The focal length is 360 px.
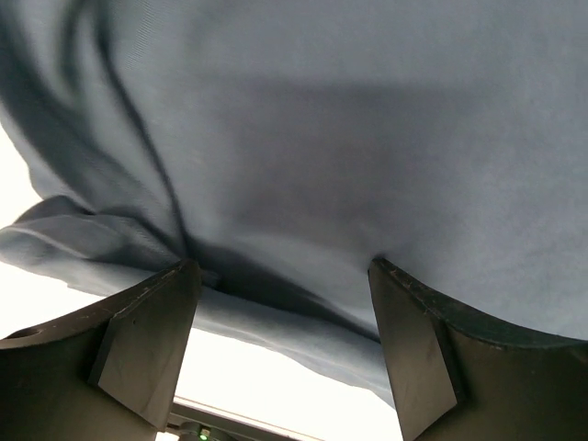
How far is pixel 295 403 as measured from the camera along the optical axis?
0.263m

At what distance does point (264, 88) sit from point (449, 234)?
79 millimetres

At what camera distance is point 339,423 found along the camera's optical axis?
263mm

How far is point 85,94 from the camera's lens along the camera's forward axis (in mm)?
126

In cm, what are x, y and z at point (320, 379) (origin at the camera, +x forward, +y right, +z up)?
(22.7, 1.5, -9.8)

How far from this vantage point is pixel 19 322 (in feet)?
1.017

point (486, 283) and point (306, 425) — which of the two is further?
point (306, 425)

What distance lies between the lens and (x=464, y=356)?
0.216 feet

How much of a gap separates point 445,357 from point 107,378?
7.4 centimetres

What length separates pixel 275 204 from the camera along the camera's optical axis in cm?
14.0

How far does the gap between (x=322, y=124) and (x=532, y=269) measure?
0.090 m

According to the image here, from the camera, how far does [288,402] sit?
266 mm

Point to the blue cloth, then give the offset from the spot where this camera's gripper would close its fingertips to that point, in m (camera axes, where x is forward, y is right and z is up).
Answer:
[322, 119], offset (-0.037, 0.014, 0.049)

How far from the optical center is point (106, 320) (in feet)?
0.272

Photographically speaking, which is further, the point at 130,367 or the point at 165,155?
the point at 165,155

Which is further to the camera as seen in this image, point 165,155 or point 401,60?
point 165,155

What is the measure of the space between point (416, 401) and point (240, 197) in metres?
0.092

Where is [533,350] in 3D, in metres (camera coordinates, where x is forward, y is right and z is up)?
(0.047, 0.031, -0.016)
